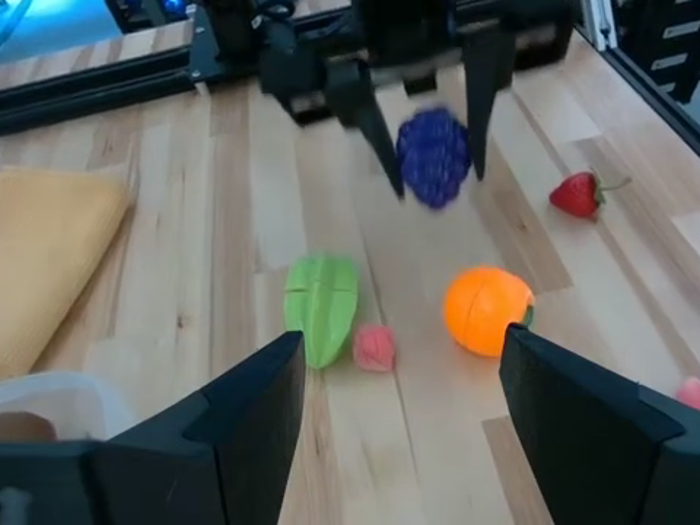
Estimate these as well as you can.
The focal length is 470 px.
From the fingertips, the distance to the red toy strawberry at (576, 197) comes to 28.3 cm.
